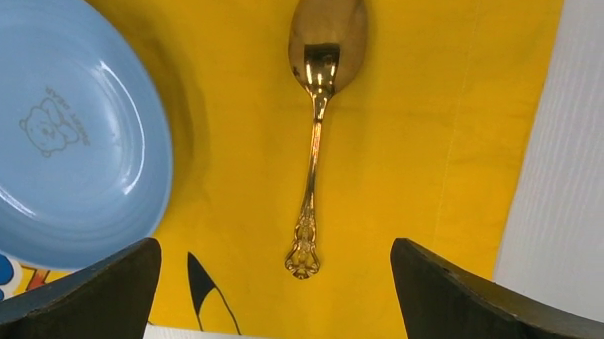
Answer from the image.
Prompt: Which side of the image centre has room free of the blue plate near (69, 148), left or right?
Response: Right

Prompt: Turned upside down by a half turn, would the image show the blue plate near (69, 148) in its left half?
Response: No

